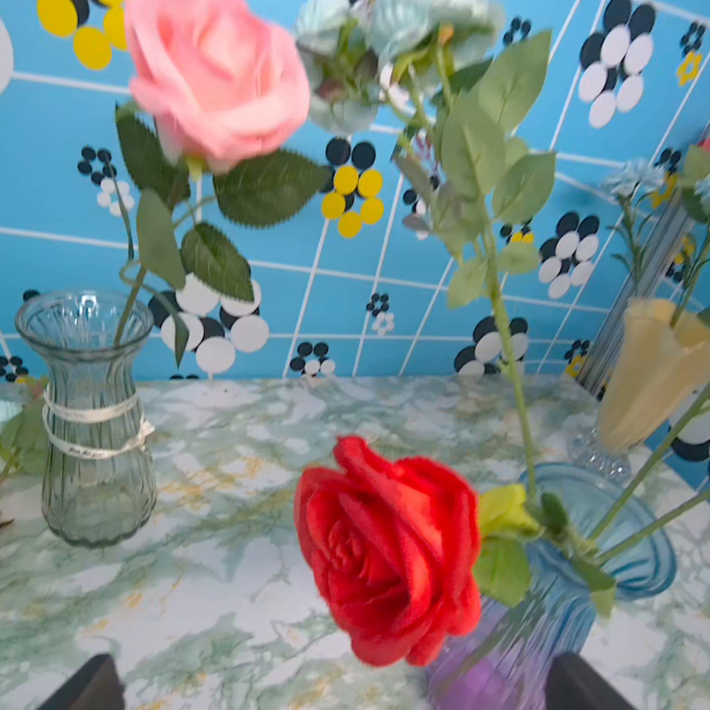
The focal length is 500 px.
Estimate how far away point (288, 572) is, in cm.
51.3
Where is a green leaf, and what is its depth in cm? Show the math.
Pixel: (268, 186)
Edges: (217, 205), (330, 172)
Size in pixels = √((330 - 217)² + (205 - 172)²) = 118 px
True size ≈ 5.8 cm
Distance from the camera = focal length · true size / size in pixels = 500 · 5.8 / 118 = 24.6 cm
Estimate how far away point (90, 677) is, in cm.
9.1
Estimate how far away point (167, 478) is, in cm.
57.7
